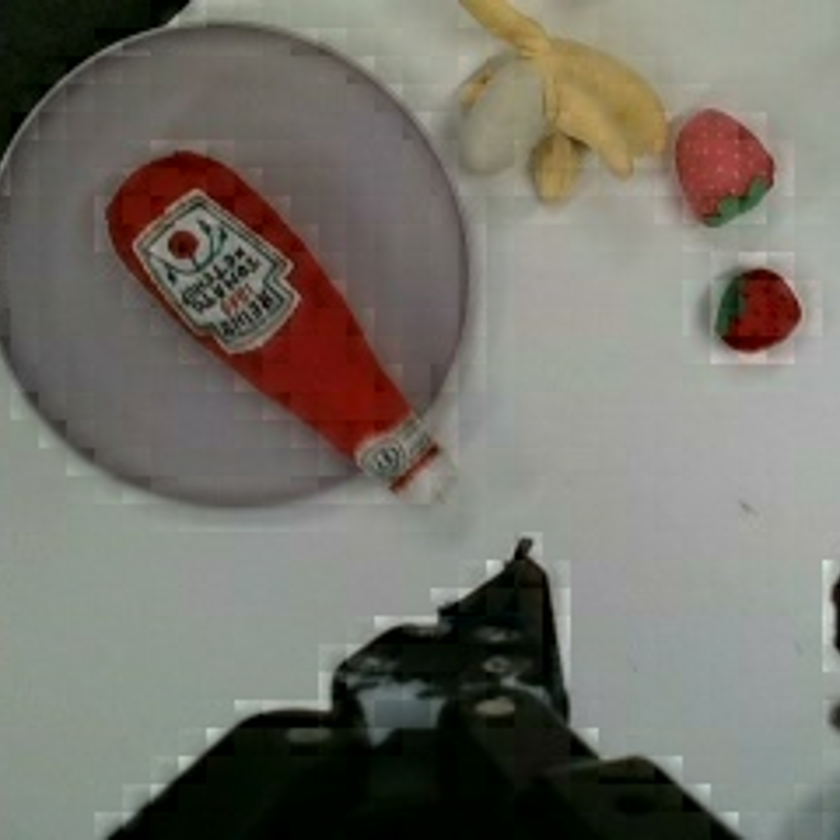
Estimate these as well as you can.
If this photo were mirrored left to right, would the banana end up on the left half? Yes
If a person looks straight into the lens, is the banana on their right side relative to the ketchup? No
If this photo were rotated 90 degrees counterclockwise, would the mauve-grey plate at column 82, row 194 end up nearer the bottom or top? Bottom
